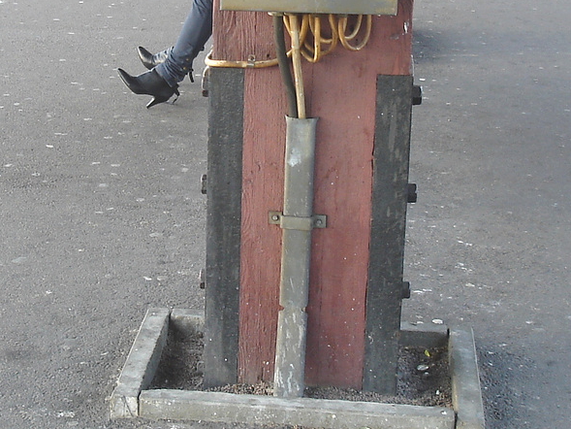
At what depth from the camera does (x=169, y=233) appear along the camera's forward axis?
15.8 feet

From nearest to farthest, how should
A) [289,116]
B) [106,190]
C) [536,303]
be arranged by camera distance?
[289,116] → [536,303] → [106,190]

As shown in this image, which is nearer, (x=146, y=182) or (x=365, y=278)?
(x=365, y=278)

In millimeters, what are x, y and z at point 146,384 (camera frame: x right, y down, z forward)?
(-471, 579, 3267)

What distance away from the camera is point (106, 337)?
3746mm

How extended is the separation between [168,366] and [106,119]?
3.32 m

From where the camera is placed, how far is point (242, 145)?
304cm

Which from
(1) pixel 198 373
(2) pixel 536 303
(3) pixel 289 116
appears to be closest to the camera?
(3) pixel 289 116

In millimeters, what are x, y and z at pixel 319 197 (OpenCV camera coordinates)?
(108, -54, 3063)

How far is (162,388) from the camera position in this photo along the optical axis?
3.38 m

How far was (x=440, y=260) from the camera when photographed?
4589mm

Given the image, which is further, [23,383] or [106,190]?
[106,190]

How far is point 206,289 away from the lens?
3.22 meters

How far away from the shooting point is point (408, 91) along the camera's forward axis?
2936 millimetres

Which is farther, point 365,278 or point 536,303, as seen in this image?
point 536,303

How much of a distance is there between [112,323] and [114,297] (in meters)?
0.25

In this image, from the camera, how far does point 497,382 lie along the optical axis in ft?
11.4

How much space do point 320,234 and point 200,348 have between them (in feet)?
2.75

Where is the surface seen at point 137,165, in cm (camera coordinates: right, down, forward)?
(-89, -29, 575)

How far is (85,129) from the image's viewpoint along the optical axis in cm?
634

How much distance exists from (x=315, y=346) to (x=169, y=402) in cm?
52

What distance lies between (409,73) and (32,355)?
1756 mm

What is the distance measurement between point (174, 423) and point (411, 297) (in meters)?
1.44
